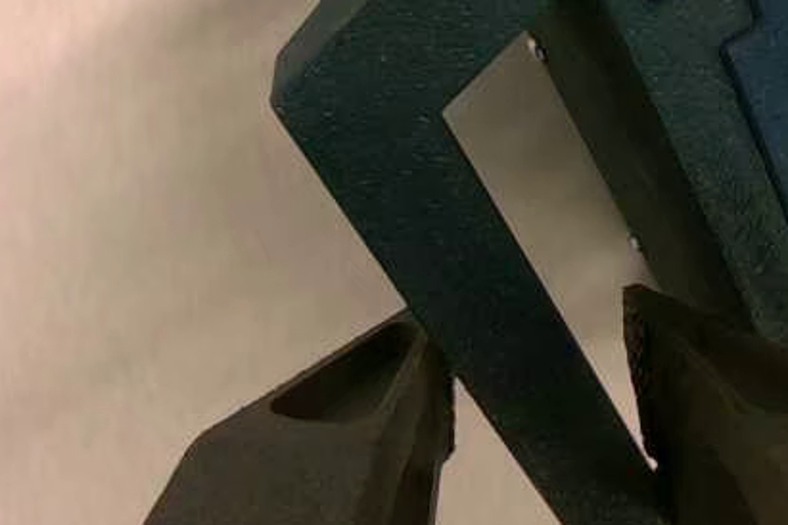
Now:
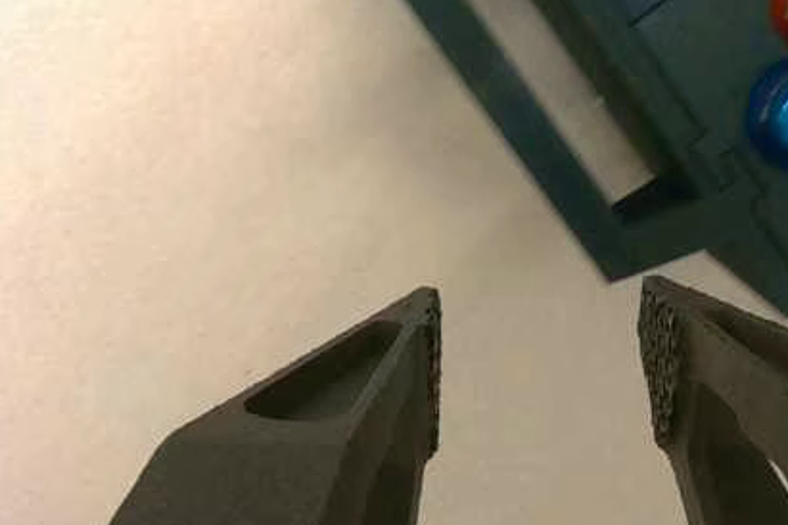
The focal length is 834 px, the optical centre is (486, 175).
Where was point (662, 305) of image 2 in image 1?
on the gripper
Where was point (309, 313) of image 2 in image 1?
hidden
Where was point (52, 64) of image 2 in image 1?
out of view
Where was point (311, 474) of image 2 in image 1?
on the gripper
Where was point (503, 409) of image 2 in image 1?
out of view
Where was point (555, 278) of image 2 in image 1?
hidden
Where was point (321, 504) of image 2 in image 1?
on the gripper
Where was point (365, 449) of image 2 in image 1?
on the gripper
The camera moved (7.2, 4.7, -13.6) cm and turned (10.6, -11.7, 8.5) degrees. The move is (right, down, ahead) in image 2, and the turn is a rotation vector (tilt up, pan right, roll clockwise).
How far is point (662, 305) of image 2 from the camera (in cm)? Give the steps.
Same point in image 1: it moves with the camera, so can't triangulate
Depth ≈ 12.8 cm
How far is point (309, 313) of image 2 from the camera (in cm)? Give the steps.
Same point in image 1: hidden, so can't triangulate
Depth ≈ 32.7 cm
